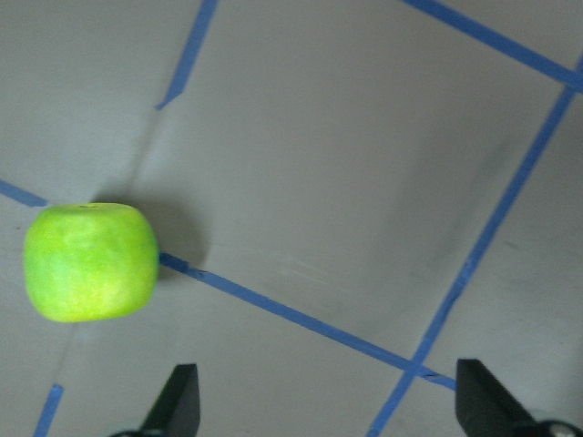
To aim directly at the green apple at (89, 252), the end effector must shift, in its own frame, up.
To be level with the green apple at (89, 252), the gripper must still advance 9 centimeters.
